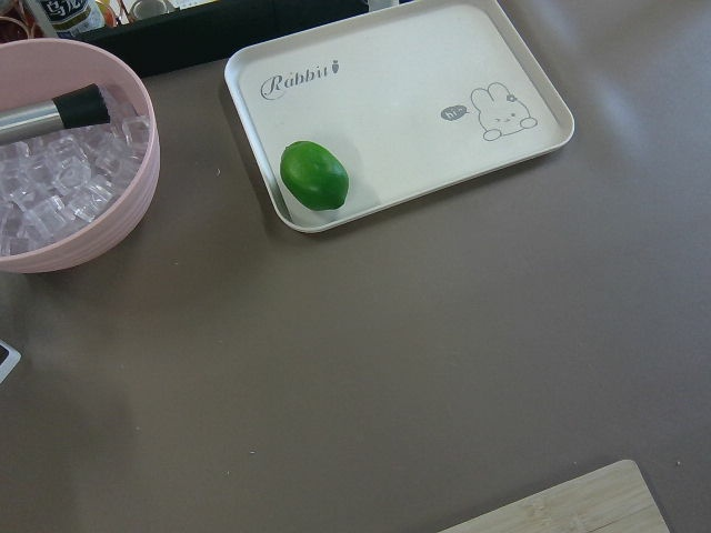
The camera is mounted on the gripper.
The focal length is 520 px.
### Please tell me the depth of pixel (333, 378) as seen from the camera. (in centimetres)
41.9

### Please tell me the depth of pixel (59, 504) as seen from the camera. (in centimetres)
37.9

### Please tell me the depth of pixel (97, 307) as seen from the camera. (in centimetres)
43.7

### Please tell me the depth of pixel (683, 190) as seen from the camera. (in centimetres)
49.3

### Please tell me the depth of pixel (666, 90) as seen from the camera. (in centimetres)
53.9

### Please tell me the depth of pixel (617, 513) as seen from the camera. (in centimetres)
37.3

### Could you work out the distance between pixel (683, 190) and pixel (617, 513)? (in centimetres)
30.7

